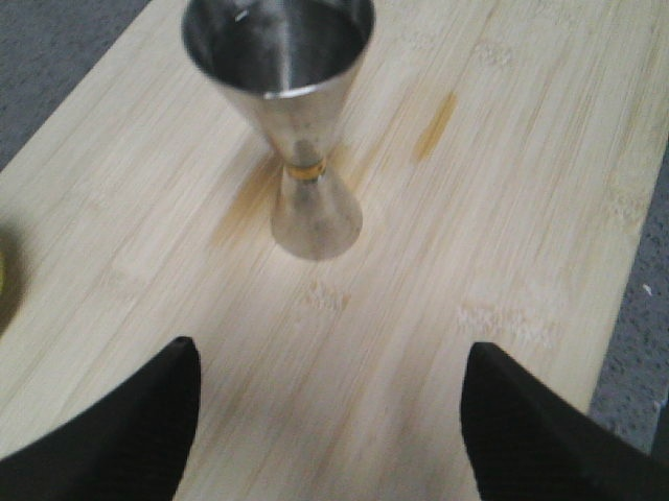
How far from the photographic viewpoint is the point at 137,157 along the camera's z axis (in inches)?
9.71

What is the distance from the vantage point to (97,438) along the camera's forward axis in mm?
73

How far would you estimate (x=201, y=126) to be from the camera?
0.25 meters

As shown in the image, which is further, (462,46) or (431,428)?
(462,46)

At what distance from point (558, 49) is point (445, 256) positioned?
0.436 feet

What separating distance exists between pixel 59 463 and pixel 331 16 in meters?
0.12

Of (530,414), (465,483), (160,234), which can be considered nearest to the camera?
(530,414)

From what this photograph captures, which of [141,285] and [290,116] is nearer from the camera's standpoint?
[290,116]

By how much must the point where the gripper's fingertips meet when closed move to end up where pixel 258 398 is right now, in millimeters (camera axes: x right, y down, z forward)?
(-29, 31, 80)

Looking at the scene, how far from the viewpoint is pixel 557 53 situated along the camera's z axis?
26.5cm

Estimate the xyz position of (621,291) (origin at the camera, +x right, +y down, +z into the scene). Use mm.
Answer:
(116, 25, 210)

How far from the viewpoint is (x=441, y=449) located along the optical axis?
0.615ft

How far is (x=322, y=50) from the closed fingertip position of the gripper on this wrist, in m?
0.09

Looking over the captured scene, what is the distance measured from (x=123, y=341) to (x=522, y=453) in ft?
0.55

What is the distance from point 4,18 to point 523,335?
34.3 centimetres

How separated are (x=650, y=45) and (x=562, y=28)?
4.4 centimetres

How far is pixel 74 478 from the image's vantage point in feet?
0.21

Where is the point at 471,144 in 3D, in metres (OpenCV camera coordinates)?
(0.064, -0.040, 0.244)

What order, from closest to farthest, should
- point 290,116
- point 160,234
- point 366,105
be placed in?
point 290,116
point 160,234
point 366,105

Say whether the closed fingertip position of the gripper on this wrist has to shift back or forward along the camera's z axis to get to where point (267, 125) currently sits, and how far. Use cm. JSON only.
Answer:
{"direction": "forward", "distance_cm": 2.2}

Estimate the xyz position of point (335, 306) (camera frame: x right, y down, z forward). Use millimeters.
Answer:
(0, 32, 211)

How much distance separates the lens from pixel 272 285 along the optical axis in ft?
0.71

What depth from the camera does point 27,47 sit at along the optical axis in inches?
12.01

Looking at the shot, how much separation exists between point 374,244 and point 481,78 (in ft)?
0.35

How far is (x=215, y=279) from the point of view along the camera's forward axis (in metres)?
0.22

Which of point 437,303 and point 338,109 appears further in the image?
point 437,303

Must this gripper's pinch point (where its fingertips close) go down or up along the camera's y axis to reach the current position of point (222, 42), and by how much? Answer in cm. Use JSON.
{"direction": "up", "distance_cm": 8.3}
